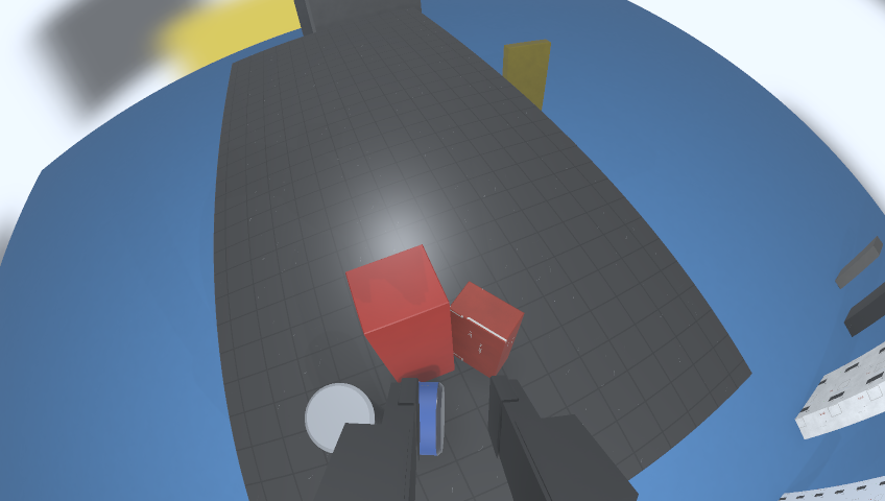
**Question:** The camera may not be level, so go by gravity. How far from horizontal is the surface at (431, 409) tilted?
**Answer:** 6°.

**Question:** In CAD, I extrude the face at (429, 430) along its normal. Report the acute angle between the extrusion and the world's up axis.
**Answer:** 25°.

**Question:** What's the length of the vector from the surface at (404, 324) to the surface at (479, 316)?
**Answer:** 3.3 inches.

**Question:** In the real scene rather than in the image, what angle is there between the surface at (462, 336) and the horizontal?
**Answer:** 90°.

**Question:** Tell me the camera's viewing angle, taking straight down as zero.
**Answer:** 34°.

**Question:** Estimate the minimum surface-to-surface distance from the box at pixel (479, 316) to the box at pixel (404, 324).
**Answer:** 0.2 inches.

